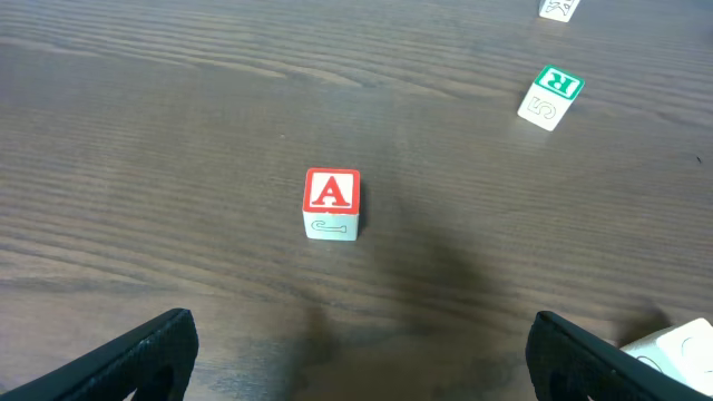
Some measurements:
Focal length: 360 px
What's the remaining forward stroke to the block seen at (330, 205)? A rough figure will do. About 10 centimetres.
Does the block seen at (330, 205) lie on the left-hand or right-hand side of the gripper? For the block seen at (330, 205), it's left.
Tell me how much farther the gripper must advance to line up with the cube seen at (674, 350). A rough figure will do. Something like 4 centimetres.
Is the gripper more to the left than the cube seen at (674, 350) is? yes
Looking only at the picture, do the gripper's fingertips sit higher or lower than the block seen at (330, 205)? The gripper's fingertips are lower in the picture.
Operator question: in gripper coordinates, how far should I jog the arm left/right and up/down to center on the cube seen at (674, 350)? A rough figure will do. Move the gripper 14 centimetres right and 6 centimetres down.
